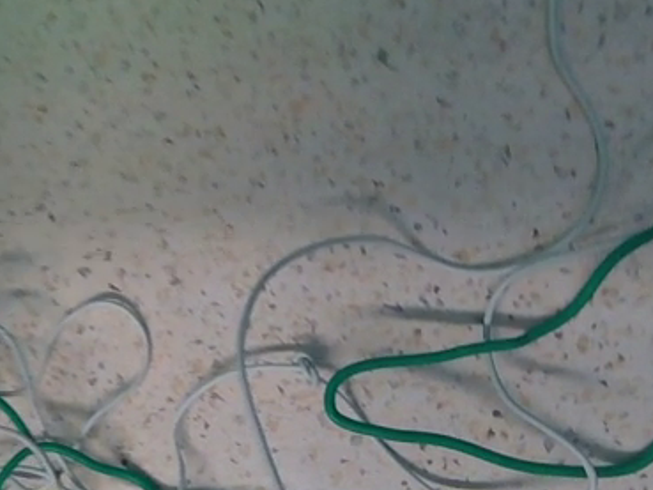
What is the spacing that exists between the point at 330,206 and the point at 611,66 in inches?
3.06

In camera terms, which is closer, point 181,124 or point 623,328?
point 623,328

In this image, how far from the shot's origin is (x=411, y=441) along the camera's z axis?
185 mm

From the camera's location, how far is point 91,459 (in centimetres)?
20.0

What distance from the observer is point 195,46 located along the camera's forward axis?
205 millimetres

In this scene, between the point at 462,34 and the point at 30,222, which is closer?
the point at 462,34

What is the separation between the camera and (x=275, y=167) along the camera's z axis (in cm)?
19.9

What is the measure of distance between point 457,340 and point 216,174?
8.2 cm

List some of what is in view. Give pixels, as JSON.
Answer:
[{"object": "cables", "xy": [252, 393]}]

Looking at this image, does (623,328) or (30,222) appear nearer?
(623,328)

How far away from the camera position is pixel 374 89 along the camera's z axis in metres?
0.194

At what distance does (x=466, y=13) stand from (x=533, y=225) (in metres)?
0.058

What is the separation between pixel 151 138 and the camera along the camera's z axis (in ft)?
0.682

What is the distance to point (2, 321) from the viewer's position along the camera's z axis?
0.714ft

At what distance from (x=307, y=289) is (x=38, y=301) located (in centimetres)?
9.0

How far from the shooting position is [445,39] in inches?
7.49

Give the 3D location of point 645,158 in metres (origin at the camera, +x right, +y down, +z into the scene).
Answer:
(0.077, -0.021, 0.179)

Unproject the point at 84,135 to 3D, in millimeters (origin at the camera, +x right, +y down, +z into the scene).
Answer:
(-77, -35, 213)
